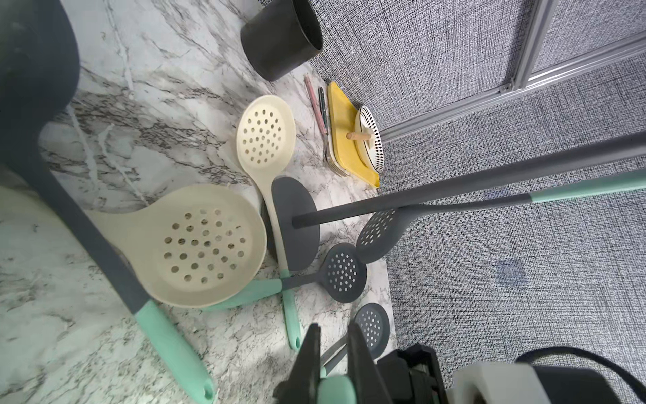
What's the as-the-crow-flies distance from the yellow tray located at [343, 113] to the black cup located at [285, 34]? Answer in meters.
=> 0.328 m
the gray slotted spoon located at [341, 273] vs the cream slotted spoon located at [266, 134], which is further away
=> The gray slotted spoon
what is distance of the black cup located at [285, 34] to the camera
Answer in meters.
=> 0.300 m
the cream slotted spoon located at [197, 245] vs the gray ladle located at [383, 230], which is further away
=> The gray ladle
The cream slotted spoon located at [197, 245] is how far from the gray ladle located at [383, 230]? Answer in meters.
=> 0.206 m
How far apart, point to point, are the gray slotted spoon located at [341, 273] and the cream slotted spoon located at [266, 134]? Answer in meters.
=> 0.265 m
